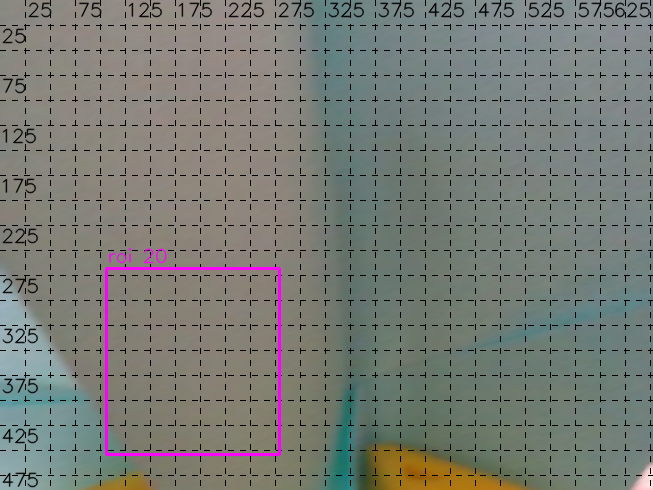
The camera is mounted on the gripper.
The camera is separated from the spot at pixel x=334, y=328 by 9.5cm.
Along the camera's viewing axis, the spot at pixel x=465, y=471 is 7.8cm out.
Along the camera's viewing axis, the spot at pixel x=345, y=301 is 9.6cm out.
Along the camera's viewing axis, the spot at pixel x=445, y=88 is 8.9cm out.
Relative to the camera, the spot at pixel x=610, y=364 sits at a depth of 9.4cm.
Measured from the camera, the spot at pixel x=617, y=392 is 9.4cm away.
